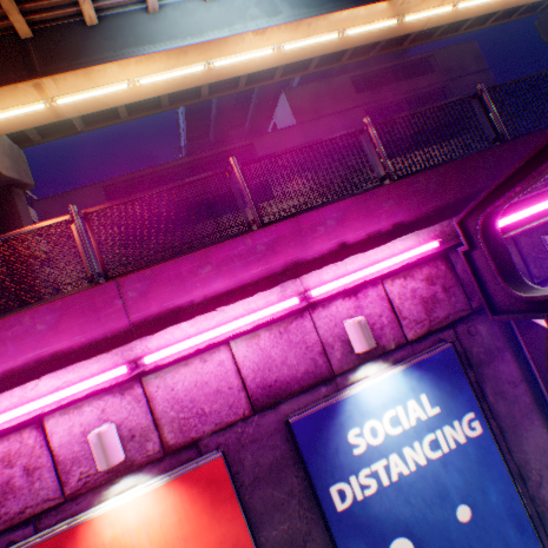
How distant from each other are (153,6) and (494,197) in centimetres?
1077

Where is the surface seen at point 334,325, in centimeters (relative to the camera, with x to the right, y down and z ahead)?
(84, 72, 542)

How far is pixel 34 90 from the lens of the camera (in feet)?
32.7

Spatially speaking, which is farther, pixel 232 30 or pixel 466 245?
pixel 232 30

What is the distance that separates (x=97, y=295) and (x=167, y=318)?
968mm

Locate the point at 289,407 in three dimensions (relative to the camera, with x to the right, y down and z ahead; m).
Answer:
(0.19, 1.78, 5.18)

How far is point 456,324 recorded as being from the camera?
5.85 m

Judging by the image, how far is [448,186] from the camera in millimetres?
6172

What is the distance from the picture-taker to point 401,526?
5.13 m

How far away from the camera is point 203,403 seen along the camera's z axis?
16.2 feet

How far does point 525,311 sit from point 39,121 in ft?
43.7

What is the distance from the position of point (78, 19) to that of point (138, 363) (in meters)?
10.6

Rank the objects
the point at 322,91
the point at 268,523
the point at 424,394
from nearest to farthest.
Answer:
the point at 268,523 → the point at 424,394 → the point at 322,91

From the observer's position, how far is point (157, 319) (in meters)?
5.00

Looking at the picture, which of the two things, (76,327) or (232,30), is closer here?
(76,327)

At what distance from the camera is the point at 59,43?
32.4 ft

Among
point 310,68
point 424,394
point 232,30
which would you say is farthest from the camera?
point 310,68

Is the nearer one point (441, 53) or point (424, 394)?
point (424, 394)

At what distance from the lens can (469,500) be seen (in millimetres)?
5360

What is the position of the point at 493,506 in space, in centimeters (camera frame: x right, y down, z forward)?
(296, 313, 541)

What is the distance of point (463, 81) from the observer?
32.3 meters

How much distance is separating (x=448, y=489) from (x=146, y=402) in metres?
4.18

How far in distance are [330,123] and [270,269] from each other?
88.5ft
